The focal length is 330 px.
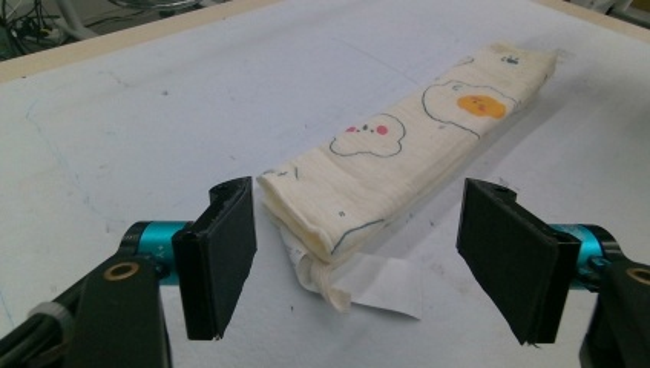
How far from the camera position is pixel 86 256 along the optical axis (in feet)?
0.610

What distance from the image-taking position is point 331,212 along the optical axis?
0.184 meters

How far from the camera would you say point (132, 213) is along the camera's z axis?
206mm

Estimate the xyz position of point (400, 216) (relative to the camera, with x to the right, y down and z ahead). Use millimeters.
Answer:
(50, 22, 220)

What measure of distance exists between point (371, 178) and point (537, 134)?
18.2 cm

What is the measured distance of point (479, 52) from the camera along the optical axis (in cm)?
32.4

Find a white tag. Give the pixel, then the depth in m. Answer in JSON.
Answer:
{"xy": [379, 284], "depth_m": 0.184}

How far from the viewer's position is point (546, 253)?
0.228 feet

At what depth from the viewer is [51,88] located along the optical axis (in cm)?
28.1

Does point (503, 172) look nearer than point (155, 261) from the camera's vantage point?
No

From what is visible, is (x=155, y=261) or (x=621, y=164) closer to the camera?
(x=155, y=261)

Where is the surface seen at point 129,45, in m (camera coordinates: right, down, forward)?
(-0.200, -0.142, 0.337)

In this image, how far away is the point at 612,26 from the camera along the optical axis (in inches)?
17.91

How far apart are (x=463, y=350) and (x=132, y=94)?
30.8cm

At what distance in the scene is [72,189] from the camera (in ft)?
0.704

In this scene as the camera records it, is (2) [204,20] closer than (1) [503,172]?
No

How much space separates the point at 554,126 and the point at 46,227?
1.289 ft

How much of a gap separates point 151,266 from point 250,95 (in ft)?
0.811
